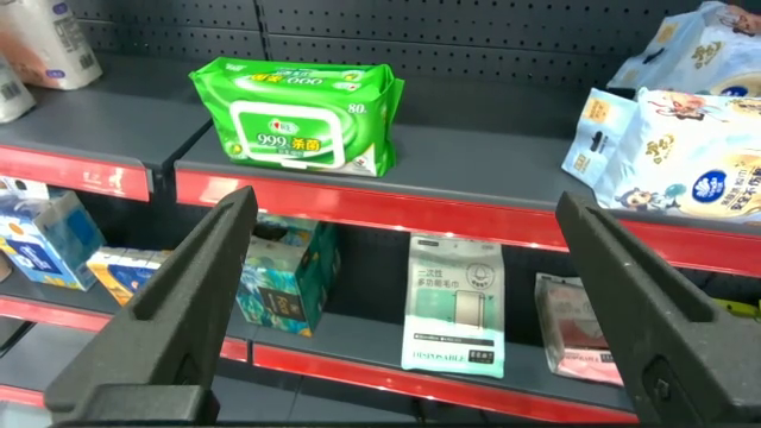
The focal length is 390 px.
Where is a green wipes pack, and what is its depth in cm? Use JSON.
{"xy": [302, 113], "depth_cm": 37.5}
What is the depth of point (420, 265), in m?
0.726
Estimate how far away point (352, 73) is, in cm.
39.5
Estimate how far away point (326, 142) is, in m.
0.393
